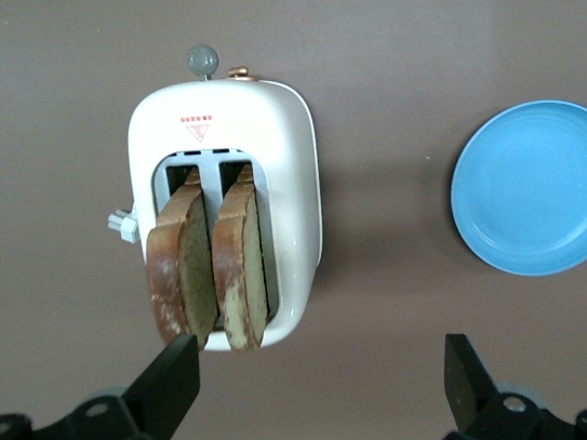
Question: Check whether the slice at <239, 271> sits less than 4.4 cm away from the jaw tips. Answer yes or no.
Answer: No.

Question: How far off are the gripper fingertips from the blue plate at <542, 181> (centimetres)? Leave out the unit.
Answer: 39.4

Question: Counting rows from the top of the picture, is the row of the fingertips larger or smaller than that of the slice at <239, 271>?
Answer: Larger.

